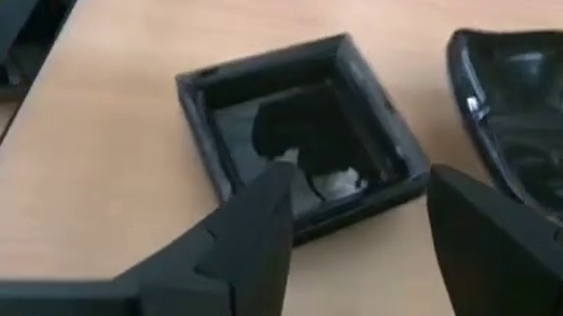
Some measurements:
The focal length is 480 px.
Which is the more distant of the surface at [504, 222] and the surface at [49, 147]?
the surface at [49, 147]
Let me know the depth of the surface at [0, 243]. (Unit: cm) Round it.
15 centimetres
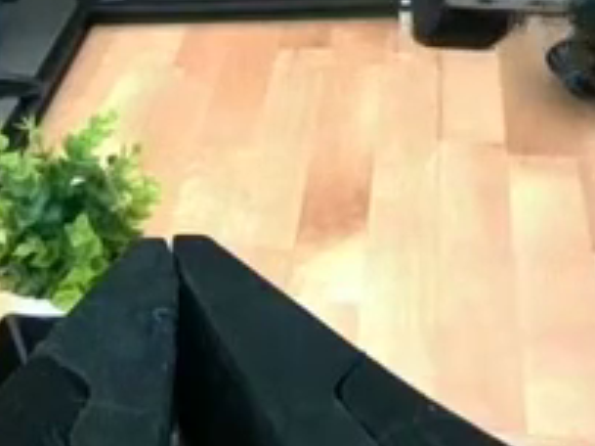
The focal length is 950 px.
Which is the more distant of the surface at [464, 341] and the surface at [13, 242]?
the surface at [464, 341]
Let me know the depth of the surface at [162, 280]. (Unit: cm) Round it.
9 centimetres
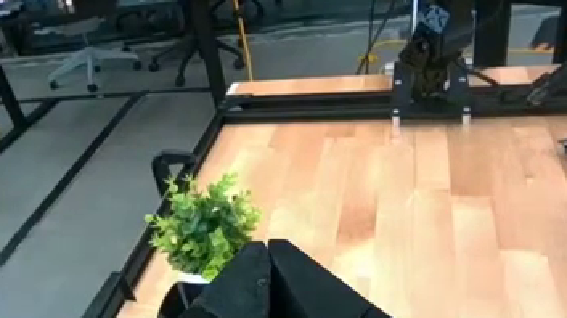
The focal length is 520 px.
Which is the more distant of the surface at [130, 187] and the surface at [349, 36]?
the surface at [349, 36]
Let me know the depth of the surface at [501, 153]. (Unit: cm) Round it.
76 centimetres
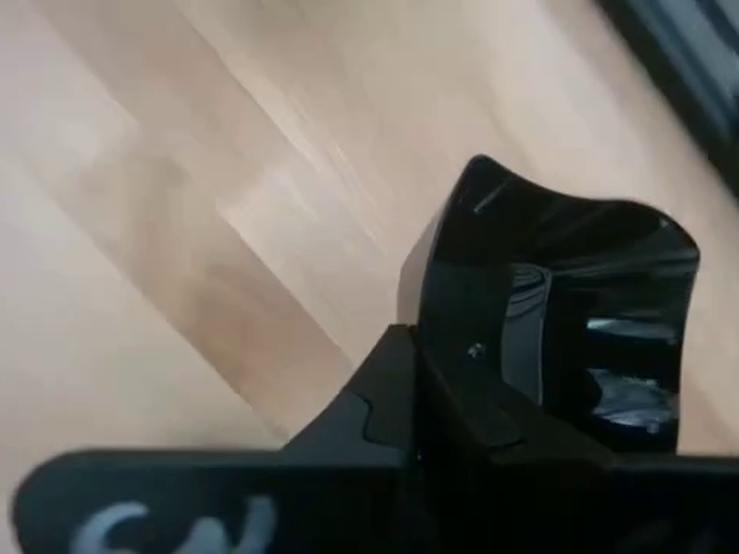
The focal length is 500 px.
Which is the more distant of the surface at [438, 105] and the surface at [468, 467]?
the surface at [438, 105]
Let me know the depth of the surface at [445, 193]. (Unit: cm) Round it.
26 centimetres
